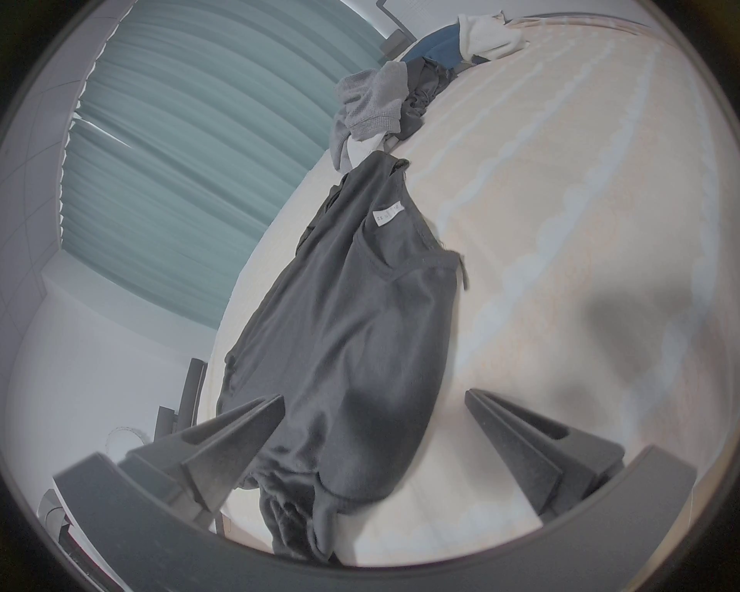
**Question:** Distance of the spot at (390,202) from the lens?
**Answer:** It's about 203 mm away.

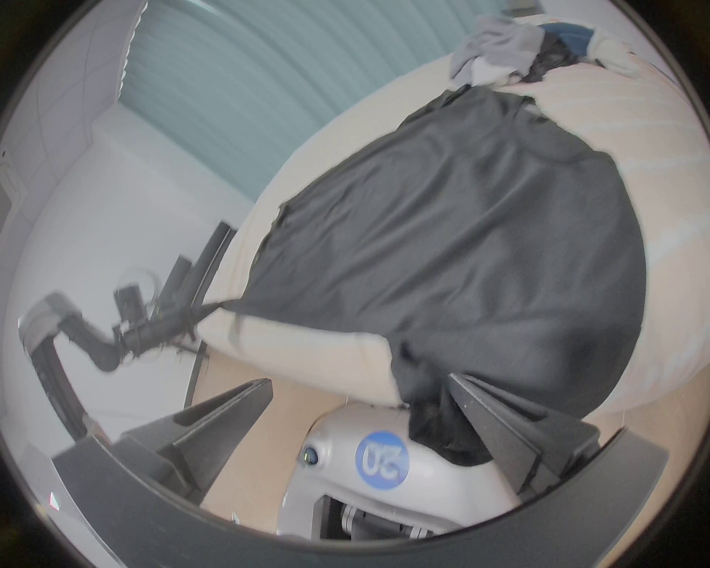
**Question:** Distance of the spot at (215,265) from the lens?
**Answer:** It's about 1945 mm away.

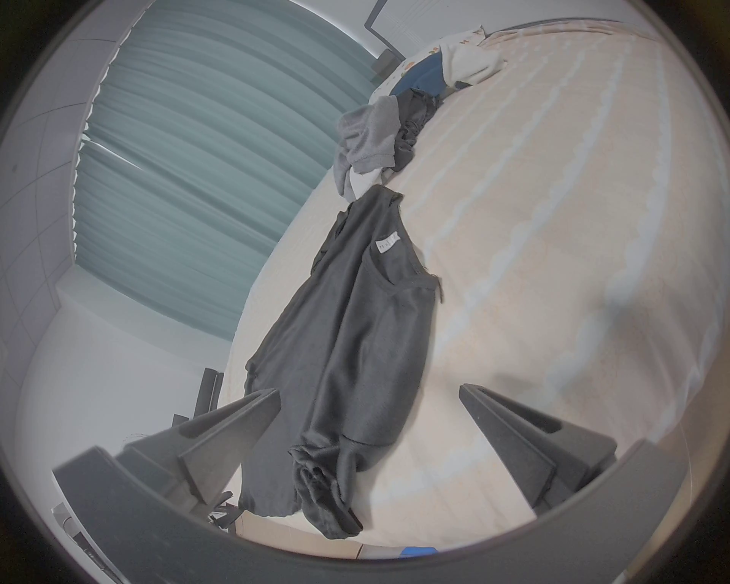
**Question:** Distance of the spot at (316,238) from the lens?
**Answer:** It's about 529 mm away.

